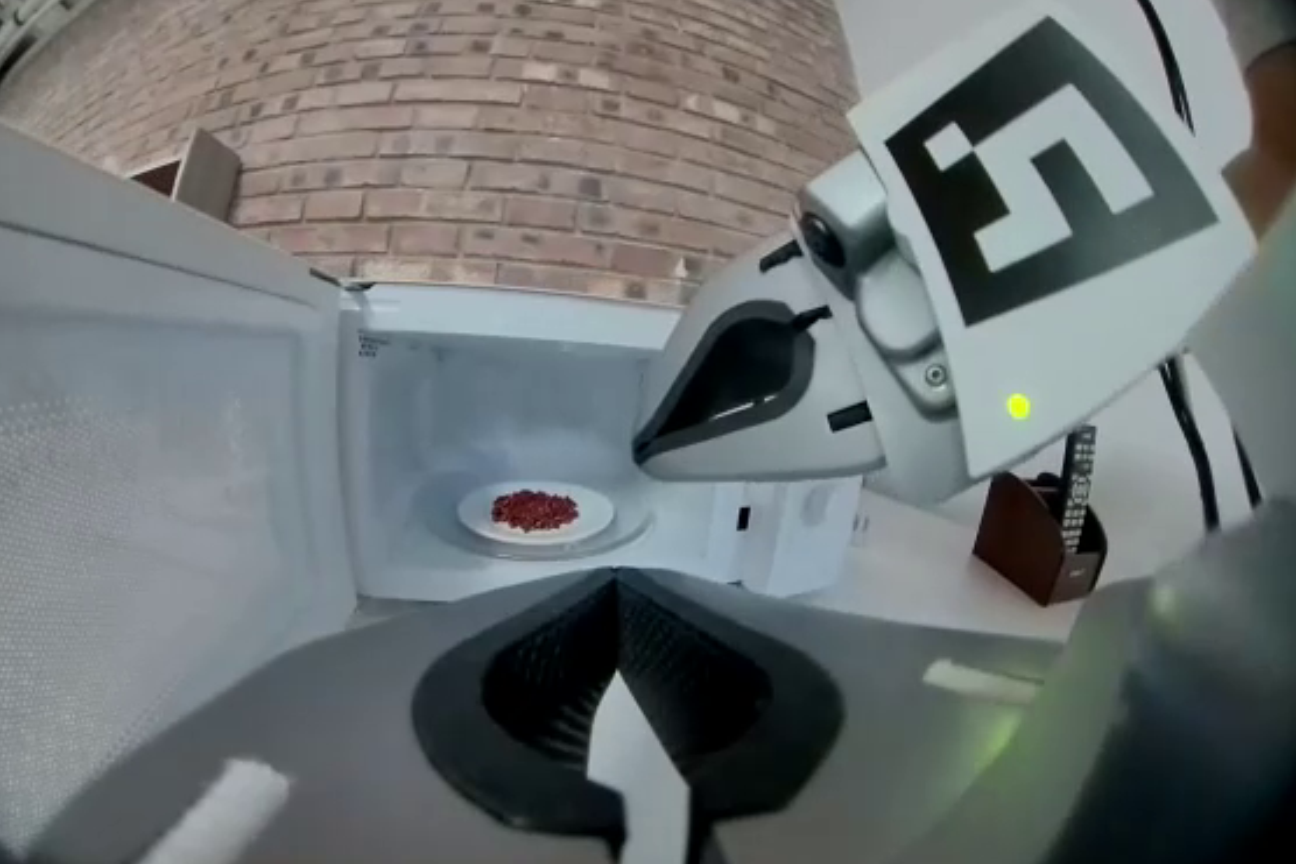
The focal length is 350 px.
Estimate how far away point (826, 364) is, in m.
0.100
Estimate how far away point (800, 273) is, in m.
0.108
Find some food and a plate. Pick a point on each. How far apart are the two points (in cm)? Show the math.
Food: pixel (527, 508), depth: about 32.7 cm
Plate: pixel (595, 513), depth: about 33.1 cm
Difference across the image: about 6.6 cm
Depth difference = 33.1 - 32.7 = 0.4 cm
Distance = sqrt(difference across the image^2 + depth difference^2) = sqrt(6.6^2 + 0.4^2) = 6.6 cm
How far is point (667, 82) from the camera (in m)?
0.540
